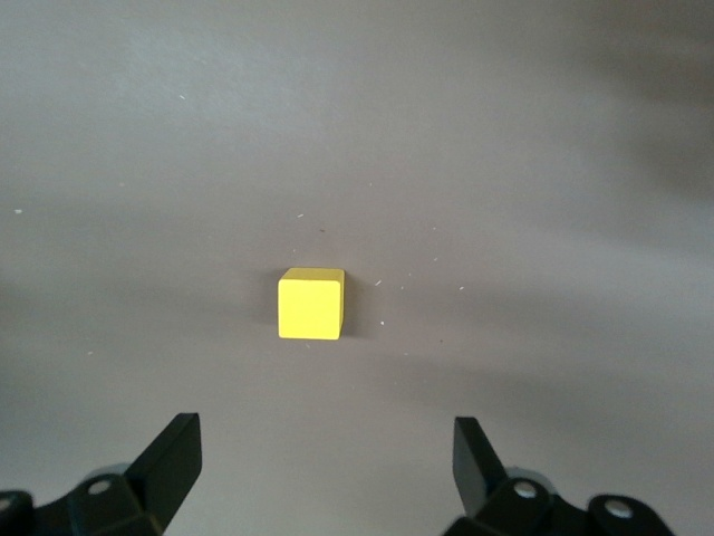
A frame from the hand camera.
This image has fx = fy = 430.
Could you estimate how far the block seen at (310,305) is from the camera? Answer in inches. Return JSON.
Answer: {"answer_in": 13.6}
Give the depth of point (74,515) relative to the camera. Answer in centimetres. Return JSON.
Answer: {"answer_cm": 9.7}
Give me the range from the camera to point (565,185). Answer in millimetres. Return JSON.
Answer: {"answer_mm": 360}
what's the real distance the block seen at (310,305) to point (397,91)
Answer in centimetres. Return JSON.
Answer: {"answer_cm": 18.9}
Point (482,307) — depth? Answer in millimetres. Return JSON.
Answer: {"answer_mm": 387}
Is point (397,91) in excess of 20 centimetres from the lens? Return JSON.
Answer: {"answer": true}
